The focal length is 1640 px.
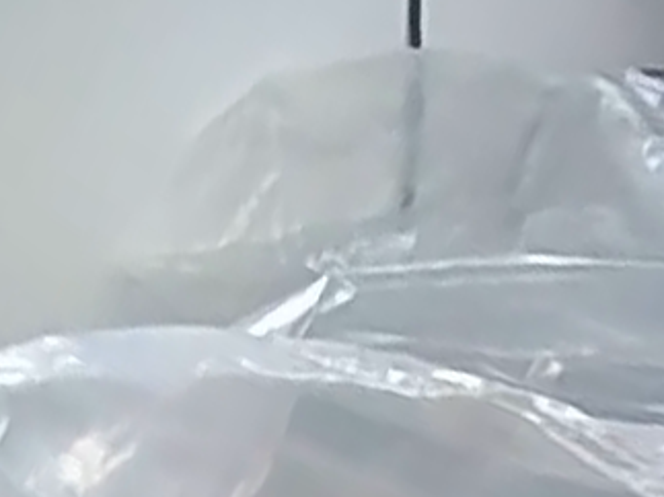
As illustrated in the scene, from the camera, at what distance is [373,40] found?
3.817 feet

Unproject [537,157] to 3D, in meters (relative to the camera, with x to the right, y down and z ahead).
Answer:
(0.114, -0.050, 0.932)

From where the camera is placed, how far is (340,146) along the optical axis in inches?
38.53

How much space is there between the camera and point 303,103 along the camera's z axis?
3.149ft

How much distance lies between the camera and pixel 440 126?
0.966 meters

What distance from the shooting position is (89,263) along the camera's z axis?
1.121 meters

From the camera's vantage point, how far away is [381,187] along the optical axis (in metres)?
0.994

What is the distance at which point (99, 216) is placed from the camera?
3.644 ft

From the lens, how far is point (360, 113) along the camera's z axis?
964mm

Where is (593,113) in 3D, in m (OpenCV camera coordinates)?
(0.139, -0.071, 0.900)

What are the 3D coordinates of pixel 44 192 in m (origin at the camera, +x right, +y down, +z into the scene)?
(-0.194, -0.038, 1.098)

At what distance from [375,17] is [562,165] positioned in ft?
0.881

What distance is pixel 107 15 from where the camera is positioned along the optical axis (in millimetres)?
1049
